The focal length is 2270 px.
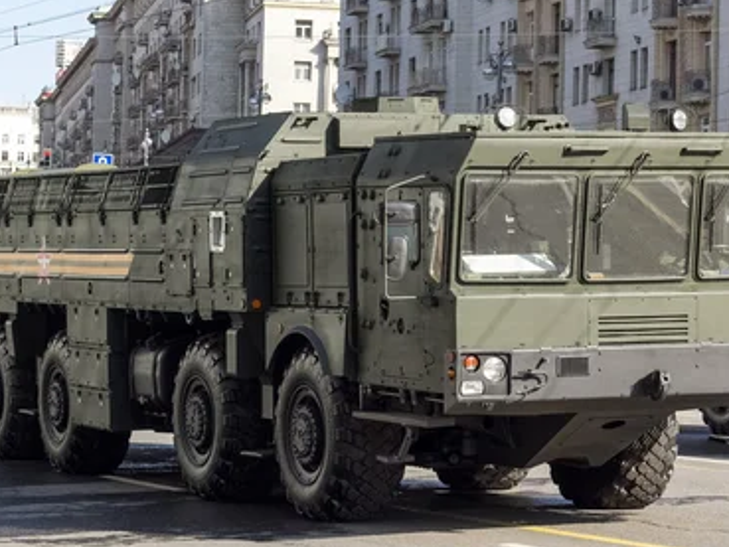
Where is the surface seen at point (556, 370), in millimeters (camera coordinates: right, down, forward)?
(1199, 606, 14204)

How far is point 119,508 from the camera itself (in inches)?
665

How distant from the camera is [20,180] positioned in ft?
71.4

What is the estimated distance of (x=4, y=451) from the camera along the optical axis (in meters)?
21.9

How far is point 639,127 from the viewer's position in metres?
15.9

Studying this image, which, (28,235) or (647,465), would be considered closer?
(647,465)

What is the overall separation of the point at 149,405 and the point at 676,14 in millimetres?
50094

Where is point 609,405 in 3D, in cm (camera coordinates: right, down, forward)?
(156, 84, 1445)

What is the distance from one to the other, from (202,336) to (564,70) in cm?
6043

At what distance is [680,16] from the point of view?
66.5 meters

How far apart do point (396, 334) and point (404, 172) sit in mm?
1050

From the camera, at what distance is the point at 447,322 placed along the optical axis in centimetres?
1420

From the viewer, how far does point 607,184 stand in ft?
48.4

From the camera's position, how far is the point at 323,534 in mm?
14872

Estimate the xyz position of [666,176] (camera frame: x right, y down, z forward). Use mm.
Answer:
(1992, -638, 14972)

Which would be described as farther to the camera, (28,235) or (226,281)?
(28,235)

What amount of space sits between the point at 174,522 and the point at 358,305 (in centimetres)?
210

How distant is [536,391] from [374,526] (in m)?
1.78

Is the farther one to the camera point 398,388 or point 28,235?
point 28,235

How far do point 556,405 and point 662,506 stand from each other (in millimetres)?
2757

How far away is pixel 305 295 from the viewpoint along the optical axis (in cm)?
1597
